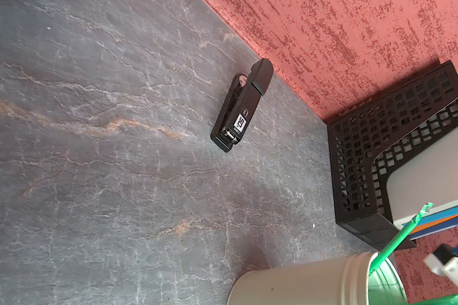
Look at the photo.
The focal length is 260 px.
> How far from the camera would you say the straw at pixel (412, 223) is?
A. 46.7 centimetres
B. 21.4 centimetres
B
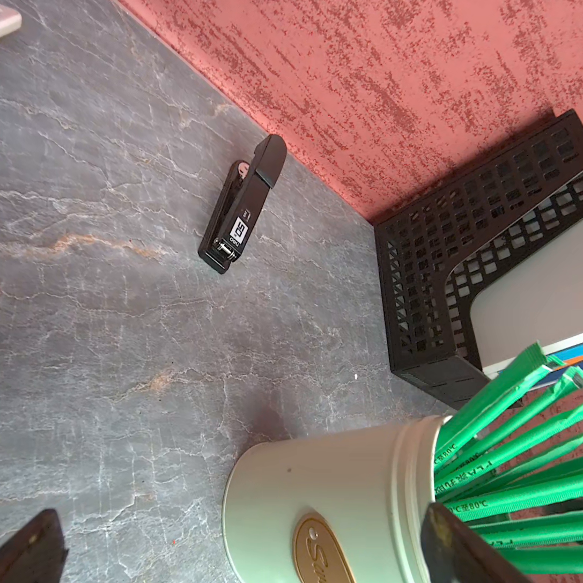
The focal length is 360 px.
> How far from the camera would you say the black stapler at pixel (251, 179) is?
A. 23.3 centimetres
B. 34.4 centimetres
B
